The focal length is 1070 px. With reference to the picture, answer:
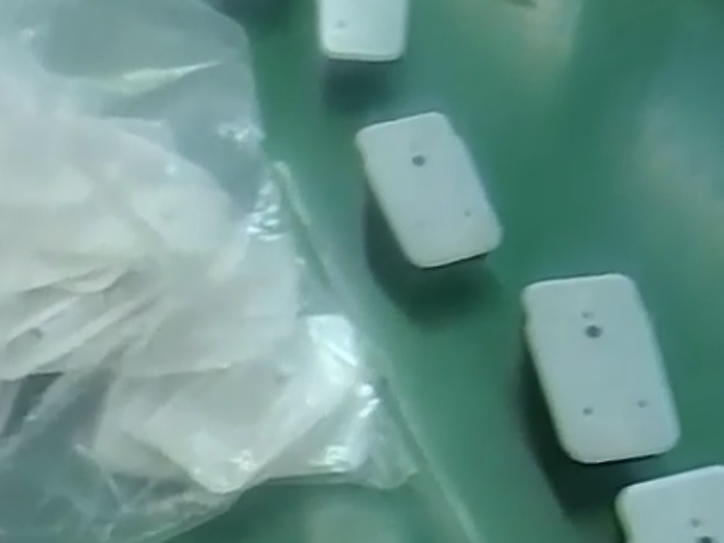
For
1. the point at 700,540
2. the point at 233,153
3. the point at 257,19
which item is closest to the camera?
the point at 700,540

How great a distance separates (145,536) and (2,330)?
9.2cm

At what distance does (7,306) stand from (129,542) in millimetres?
97

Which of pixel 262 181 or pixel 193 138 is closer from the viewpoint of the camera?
pixel 262 181

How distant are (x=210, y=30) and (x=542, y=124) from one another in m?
0.562

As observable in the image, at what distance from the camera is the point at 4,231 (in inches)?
14.81

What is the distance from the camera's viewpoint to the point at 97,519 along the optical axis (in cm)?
33.9

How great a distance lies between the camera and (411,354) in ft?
1.420

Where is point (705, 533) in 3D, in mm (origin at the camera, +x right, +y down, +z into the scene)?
(104, 79, 318)

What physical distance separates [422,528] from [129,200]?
163 mm

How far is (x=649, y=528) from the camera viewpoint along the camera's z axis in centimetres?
31.7

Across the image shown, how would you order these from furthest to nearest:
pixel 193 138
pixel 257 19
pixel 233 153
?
pixel 257 19 → pixel 193 138 → pixel 233 153

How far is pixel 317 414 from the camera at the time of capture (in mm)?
357

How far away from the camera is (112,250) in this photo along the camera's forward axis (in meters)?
0.380

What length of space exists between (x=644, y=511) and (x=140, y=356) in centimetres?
17.3

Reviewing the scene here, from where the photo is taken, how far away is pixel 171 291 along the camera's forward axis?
36.8 centimetres

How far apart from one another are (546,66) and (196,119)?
0.523 meters

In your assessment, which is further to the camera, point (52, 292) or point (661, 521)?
point (52, 292)

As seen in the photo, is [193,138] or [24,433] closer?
[24,433]

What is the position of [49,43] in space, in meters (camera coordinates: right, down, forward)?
(-0.111, -0.081, 0.381)

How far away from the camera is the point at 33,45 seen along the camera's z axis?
38.1cm

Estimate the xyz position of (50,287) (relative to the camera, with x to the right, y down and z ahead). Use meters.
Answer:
(-0.110, 0.006, 0.376)

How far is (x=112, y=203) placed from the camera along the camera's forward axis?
393 mm
